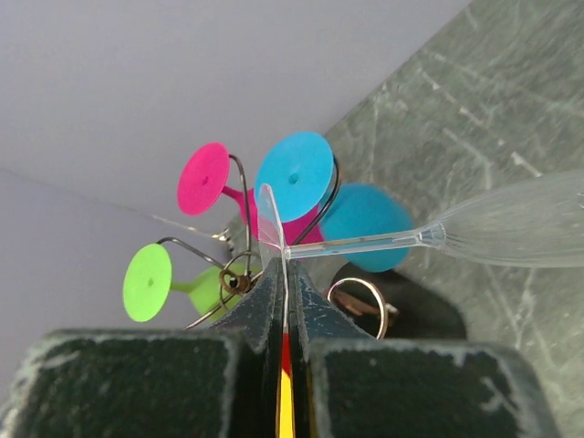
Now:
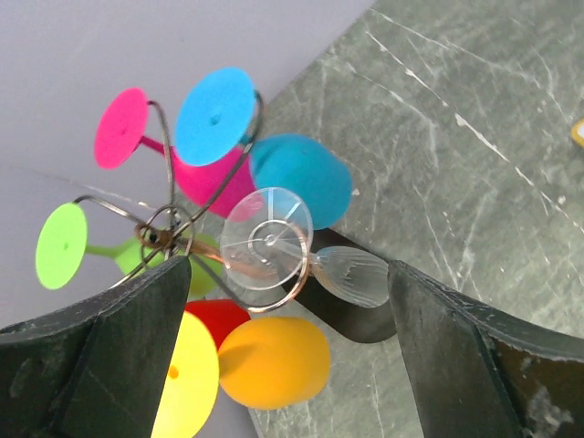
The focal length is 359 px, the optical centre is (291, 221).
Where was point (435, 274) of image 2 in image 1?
[493, 314]
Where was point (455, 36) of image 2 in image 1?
[511, 74]
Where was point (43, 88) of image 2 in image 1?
[123, 132]
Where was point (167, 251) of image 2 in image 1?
[246, 295]
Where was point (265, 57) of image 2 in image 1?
[319, 96]
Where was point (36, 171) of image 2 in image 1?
[110, 202]
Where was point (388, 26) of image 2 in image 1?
[440, 64]
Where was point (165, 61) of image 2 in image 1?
[229, 104]
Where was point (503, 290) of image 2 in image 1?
[567, 336]
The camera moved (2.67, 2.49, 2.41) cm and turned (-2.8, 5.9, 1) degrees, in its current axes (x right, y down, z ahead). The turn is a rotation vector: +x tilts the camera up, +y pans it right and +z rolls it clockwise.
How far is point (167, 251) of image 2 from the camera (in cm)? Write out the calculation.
Match in image 1: (246, 295)
Lens distortion: small
Corrected for the turn = (246, 295) rotated by (2.8, -5.9, -1) degrees = (210, 279)
Shift in x = 210 − 167 = 43 px
Pixels from centre = 210 − 291 = -81 px
Depth = (focal length × move right − pixels from centre × move ahead) / shift = (359 × 2.67 − (-81) × 2.41) / 43 = (958.53 − (-195.21)) / 43 = 1153.74 / 43 = 26.8 cm
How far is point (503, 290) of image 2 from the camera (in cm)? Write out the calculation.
Match in image 1: (567, 336)
Lens distortion: small
Corrected for the turn = (567, 336) rotated by (2.8, -5.9, -1) degrees = (511, 306)
Shift in y = 306 − 290 = 16 px
Pixels from centre = 306 − 221 = 85 px
Depth = (focal length × move down − pixels from centre × move ahead) / shift = (359 × 2.49 − 85 × 2.41) / 16 = (893.91 − 204.85) / 16 = 689.06 / 16 = 43.1 cm
